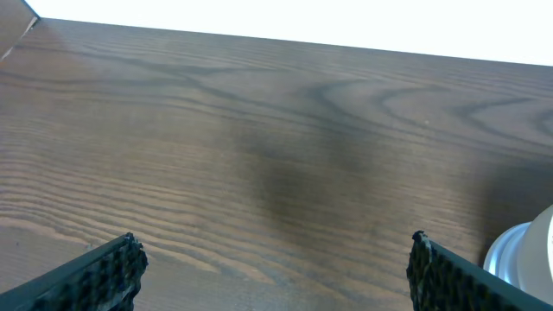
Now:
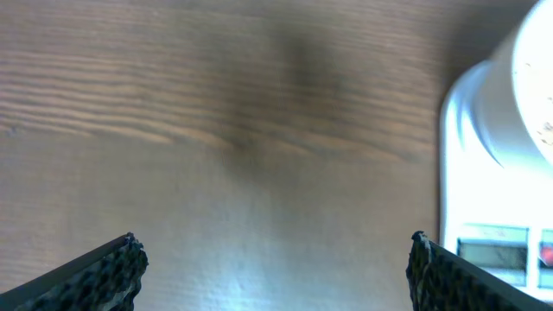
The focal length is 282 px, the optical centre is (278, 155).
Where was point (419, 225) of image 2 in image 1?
out of view
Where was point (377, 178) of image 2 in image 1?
out of view
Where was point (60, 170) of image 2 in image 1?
hidden
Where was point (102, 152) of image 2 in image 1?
[157, 275]
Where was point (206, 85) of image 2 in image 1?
[256, 221]
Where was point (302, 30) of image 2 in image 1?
[344, 178]
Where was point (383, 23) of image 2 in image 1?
[417, 176]
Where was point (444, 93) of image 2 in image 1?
[483, 249]
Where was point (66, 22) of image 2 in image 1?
[152, 157]
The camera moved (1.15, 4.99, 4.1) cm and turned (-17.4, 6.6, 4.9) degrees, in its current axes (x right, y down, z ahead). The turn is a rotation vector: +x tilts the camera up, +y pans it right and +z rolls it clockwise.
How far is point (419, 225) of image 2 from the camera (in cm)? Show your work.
Same point in image 1: out of view, so can't triangulate
Depth by eye ≈ 26.4 cm
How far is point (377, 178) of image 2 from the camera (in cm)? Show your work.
Same point in image 1: out of view, so can't triangulate
Depth by eye ≈ 27.0 cm
